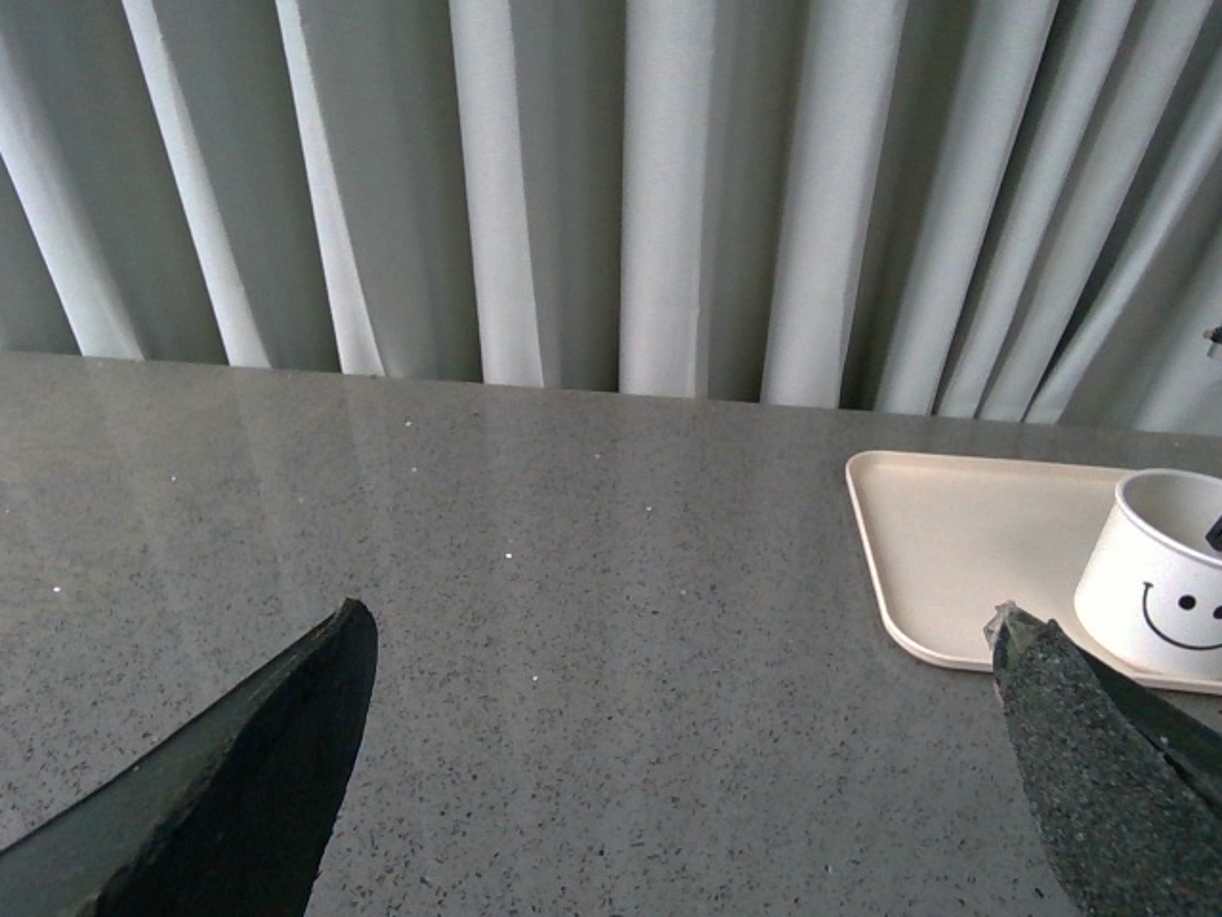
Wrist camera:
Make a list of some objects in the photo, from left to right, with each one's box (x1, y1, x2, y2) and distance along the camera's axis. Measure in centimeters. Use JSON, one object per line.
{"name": "gray curtain", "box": [0, 0, 1222, 434], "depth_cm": 56.6}
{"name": "beige tray", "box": [846, 451, 1222, 693], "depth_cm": 51.8}
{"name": "white smiley mug", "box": [1075, 468, 1222, 680], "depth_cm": 39.5}

